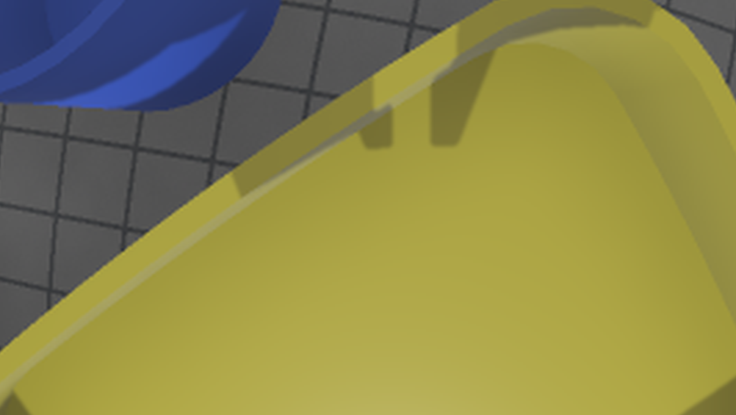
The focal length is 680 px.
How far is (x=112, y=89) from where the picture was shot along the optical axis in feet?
0.437

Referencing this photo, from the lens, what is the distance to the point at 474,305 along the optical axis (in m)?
0.194

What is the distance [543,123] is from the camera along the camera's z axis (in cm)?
18.8

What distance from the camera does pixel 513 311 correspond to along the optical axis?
0.636 ft

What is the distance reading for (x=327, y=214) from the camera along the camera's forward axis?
193mm

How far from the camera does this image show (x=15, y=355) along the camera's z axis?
14.2 cm

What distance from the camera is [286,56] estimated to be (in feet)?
0.629

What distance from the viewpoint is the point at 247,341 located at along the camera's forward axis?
7.78 inches
